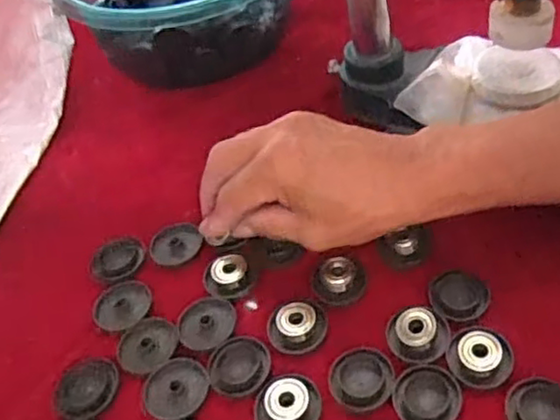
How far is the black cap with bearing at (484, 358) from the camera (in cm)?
33.2
